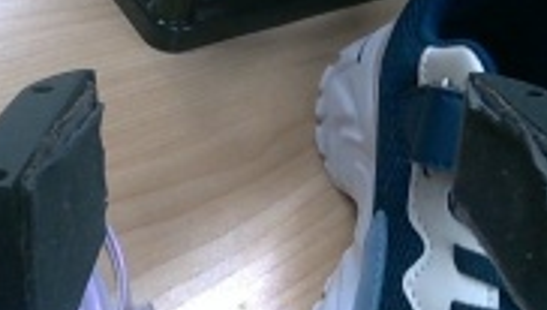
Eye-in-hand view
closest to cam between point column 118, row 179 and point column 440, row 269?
For point column 118, row 179 versus point column 440, row 269, closer to the camera is point column 440, row 269.
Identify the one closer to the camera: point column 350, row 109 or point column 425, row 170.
Between point column 350, row 109 and point column 425, row 170, the one more in the foreground is point column 425, row 170.
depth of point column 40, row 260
The distance from the camera to point column 40, row 260 is 79 mm.
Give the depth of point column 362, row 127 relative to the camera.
Measured from the camera, point column 362, row 127 is 235 mm away.
